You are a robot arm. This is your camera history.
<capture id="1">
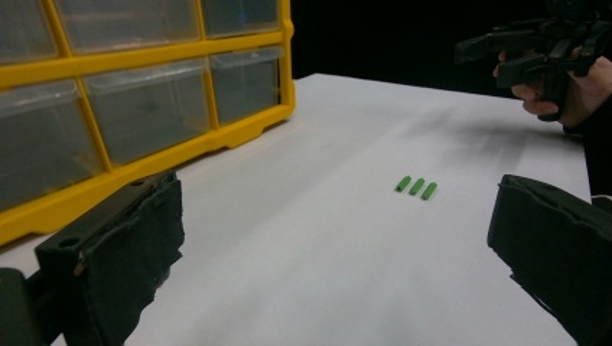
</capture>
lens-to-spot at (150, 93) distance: 0.285 metres.
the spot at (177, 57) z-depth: 0.292 metres.
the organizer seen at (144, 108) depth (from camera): 0.286 metres.
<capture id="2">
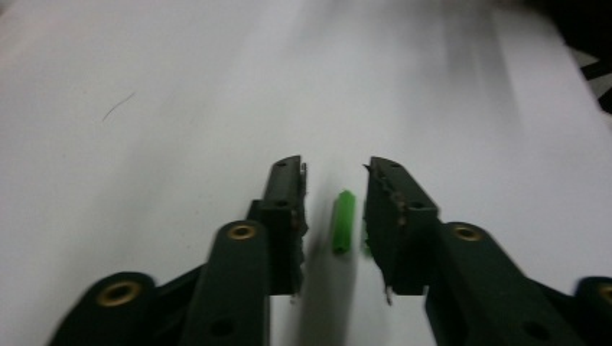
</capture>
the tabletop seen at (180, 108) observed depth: 0.149 metres.
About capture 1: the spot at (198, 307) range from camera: 0.182 metres.
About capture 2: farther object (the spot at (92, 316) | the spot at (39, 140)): The spot at (39, 140).
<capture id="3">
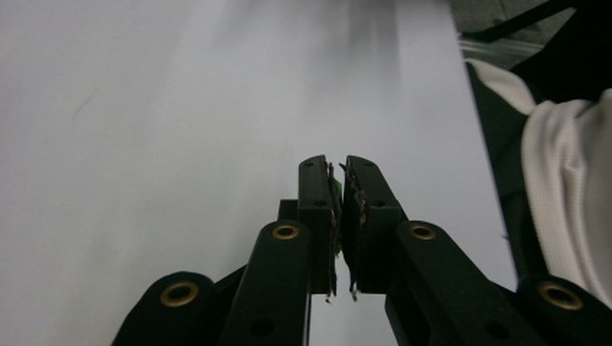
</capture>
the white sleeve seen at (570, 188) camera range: 0.223 metres.
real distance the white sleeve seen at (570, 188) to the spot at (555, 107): 0.097 metres.
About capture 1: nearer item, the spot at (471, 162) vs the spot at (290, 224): The spot at (290, 224).
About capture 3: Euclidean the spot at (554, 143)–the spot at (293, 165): 0.208 metres.
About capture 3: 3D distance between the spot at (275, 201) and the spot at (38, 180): 0.125 metres.
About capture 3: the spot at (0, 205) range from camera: 0.156 metres.
